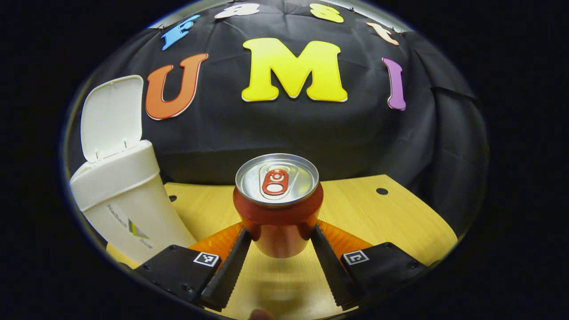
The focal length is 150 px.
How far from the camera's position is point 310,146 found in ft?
1.493

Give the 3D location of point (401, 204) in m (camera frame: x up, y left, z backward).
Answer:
(-0.160, -0.402, -0.343)

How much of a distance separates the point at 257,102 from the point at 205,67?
267mm

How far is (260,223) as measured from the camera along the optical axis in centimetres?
8.6

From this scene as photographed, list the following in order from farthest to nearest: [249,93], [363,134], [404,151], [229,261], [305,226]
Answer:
[404,151] > [363,134] > [249,93] > [305,226] > [229,261]

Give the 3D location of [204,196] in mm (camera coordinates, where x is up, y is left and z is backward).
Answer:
(-132, 279, -433)

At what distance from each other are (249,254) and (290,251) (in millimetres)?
185

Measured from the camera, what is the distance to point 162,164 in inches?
17.03

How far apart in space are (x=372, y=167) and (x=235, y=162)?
0.545 metres

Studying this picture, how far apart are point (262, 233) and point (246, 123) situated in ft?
1.254

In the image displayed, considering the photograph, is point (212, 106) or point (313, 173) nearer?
point (313, 173)

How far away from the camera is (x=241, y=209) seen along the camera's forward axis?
9.2 centimetres

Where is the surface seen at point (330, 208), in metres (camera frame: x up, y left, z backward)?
(-0.150, -0.135, -0.381)

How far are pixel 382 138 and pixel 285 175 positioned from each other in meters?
0.551

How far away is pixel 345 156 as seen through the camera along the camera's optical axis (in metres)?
0.480

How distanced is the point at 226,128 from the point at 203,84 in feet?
0.667

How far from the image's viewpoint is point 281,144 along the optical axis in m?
0.443

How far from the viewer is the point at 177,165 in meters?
0.445

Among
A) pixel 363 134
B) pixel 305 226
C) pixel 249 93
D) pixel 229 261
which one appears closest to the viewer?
pixel 229 261

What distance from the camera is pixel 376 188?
45.0cm

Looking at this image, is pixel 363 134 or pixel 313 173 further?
pixel 363 134

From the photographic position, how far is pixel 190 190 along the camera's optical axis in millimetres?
458

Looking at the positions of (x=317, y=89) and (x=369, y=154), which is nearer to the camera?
(x=317, y=89)
